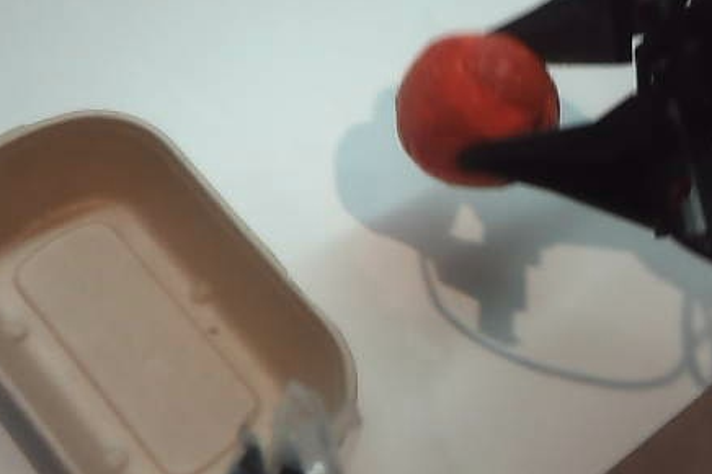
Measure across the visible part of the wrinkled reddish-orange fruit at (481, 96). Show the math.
Physical size: about 6.8 cm
Edges: (420, 164), (527, 47)
Apparent size = sqrt((527 - 420)^2 + (164 - 47)^2) = 159 px
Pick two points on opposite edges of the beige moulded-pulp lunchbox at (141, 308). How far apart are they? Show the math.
Physical size: about 11.0 cm
Edges: (16, 406), (244, 229)
Apparent size = sqrt((244 - 16)^2 + (406 - 229)^2) = 289 px
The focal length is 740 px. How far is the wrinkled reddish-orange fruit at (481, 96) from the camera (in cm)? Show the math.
Depth = focal length * physical size / apparent size = 740 * 6.8 / 159 = 31.6 cm
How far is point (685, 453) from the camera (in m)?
1.045
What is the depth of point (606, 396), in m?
0.382
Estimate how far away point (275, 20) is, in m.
0.450
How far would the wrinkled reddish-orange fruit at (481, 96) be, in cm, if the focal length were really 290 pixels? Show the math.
Depth = focal length * physical size / apparent size = 290 * 6.8 / 159 = 12.4 cm
